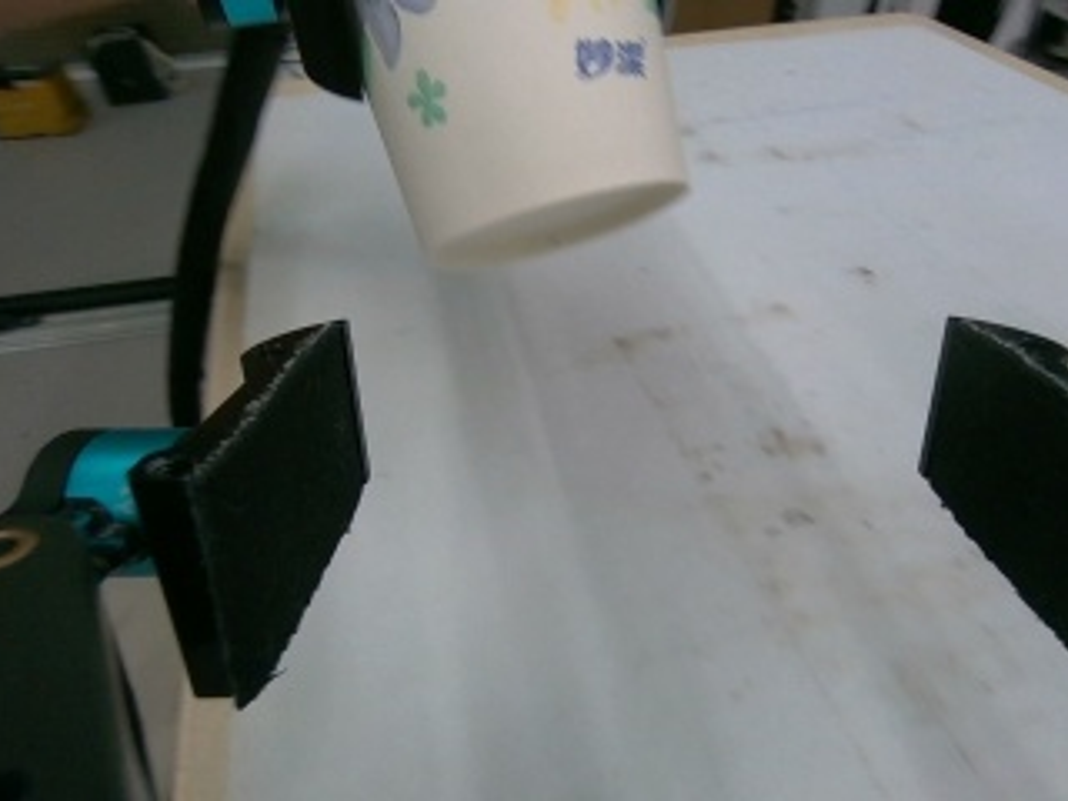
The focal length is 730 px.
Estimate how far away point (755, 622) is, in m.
0.196
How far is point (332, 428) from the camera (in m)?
0.093
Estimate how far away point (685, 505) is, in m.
0.225
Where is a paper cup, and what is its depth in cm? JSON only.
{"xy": [515, 85], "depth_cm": 11.6}
